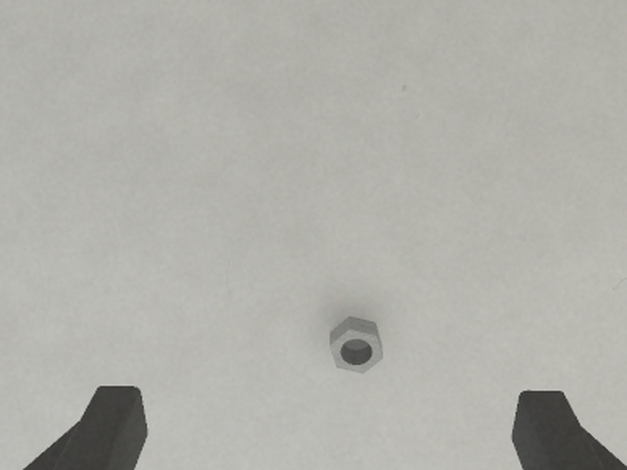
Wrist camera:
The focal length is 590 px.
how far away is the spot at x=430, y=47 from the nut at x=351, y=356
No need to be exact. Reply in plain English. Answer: Roughly 8 cm.
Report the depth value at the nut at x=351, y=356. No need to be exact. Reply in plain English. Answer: That's 16 cm.
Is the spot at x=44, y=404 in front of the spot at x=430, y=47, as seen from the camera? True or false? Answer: False
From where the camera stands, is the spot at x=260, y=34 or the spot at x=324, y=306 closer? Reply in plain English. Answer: The spot at x=260, y=34 is the nearer one.
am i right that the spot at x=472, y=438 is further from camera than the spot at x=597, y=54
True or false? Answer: True
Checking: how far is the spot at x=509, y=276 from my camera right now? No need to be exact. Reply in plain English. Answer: Close to 15 cm.
